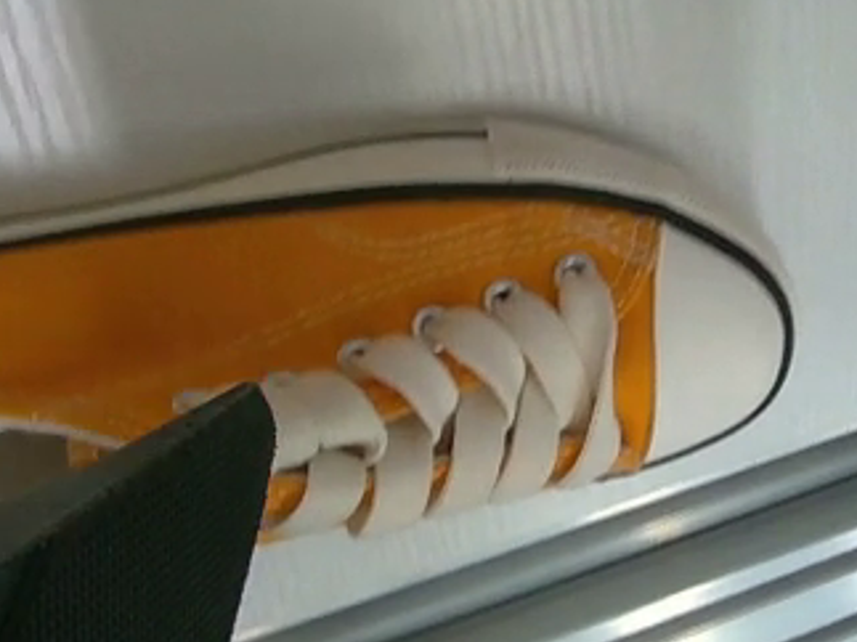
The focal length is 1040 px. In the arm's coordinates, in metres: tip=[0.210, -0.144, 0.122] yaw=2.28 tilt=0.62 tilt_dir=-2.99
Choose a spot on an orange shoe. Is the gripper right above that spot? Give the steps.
Orange shoe: at (497, 311)
Going straight down, the gripper lands at: (438, 231)
Offset right in the image ≈ 0.010 m
Offset up in the image ≈ -0.016 m
Image right, in the arm's axes = (cos(yaw), sin(yaw)) = (cos(2.28), sin(2.28)) = (-0.651, 0.759)
Image up, in the arm's axes = (-sin(yaw), cos(yaw)) = (-0.759, -0.651)
Move = offset right · image right + offset up · image up = 0.010 · (-0.651, 0.759) + (-0.016) · (-0.759, -0.651) = (0.006, 0.018) m
Goal = tip + move = (0.210, -0.144) + (0.006, 0.018) = (0.216, -0.126) m
Distance to move = √(0.006² + 0.018²) = 0.019 m
Lined up (within 0.02 m)? 0.019 < 0.02, so yes
